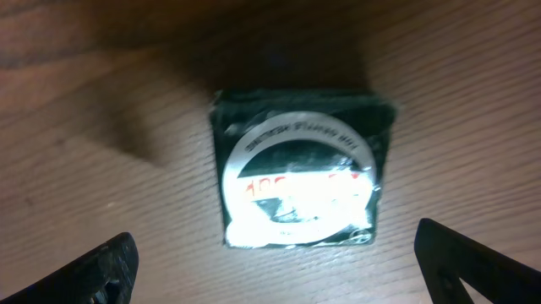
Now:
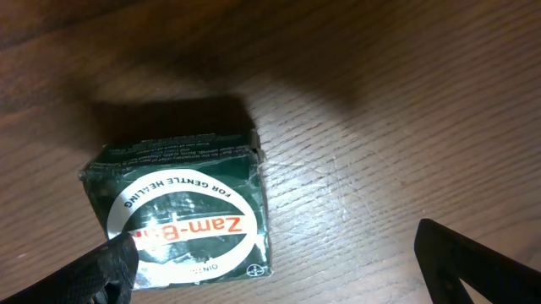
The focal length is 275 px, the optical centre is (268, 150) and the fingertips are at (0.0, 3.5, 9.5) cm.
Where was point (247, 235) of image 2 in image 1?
[358, 196]
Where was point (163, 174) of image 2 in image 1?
[294, 116]
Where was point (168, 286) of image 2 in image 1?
[266, 246]
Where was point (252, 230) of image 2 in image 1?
[365, 191]
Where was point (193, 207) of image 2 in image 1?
[311, 159]
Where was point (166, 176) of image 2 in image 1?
[297, 118]
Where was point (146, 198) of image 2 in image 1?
[269, 142]
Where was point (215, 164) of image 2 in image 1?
[351, 109]
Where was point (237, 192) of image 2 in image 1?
[366, 143]
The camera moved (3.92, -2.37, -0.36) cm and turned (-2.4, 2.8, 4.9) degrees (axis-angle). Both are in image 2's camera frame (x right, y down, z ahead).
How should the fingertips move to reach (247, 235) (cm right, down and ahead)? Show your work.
Match in image 1: (358, 196)
Lens distortion: small
Without the rotation = (358, 196) rotated by (2.4, -2.8, -4.9) degrees = (346, 177)
Shift in x = 346 − 247 = 99 px
Pixels from centre = 346 − 268 = 78 px
Depth = (focal length × move right − pixels from centre × move ahead) ÷ shift = (275 × 3.92 − 78 × (-0.36)) ÷ 99 = (1078 − (-28.08)) ÷ 99 = 1106.08 ÷ 99 = 11.2 cm
Right of the camera = (x − centre x) × depth ÷ focal length = (247 − 268) × 11.2 ÷ 275 = -0.9 cm
Down from the camera = (y − centre y) × depth ÷ focal length = (235 − 150) × 11.2 ÷ 275 = 3.5 cm
Offset = (right, down, depth) − fingertips = (-0.9, 3.5, 11.2) − (0.0, 3.5, 9.5) = (-0.9, 0.0, 1.7) cm
Between the fingers? no
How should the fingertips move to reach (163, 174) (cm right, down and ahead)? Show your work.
Match in image 1: (294, 116)
Lens distortion: small
Without the rotation = (294, 116) rotated by (2.4, -2.8, -4.9) degrees = (277, 103)
Shift in x = 277 − 163 = 114 px
Pixels from centre = 277 − 268 = 9 px
Depth = (focal length × move right − pixels from centre × move ahead) ÷ shift = (275 × 3.92 − 9 × (-0.36)) ÷ 114 = (1078 − (-3.24)) ÷ 114 = 1081.24 ÷ 114 = 9.5 cm
Right of the camera = (x − centre x) × depth ÷ focal length = (163 − 268) × 9.5 ÷ 275 = -3.6 cm
Down from the camera = (y − centre y) × depth ÷ focal length = (174 − 150) × 9.5 ÷ 275 = 0.8 cm
Offset = (right, down, depth) − fingertips = (-3.6, 0.8, 9.5) − (0.0, 3.5, 9.5) = (-3.6, -2.7, 0.0) cm
Between the fingers? no
